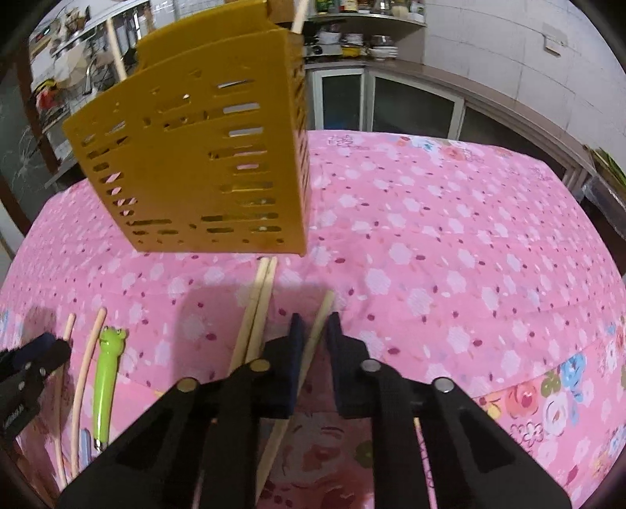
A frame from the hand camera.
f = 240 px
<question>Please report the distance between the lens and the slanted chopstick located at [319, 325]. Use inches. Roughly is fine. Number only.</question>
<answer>5</answer>
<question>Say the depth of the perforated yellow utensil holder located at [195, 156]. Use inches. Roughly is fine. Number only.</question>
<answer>4</answer>
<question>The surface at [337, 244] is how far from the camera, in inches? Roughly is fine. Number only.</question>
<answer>6</answer>
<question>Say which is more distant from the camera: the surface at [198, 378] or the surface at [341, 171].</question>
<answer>surface at [341, 171]</answer>
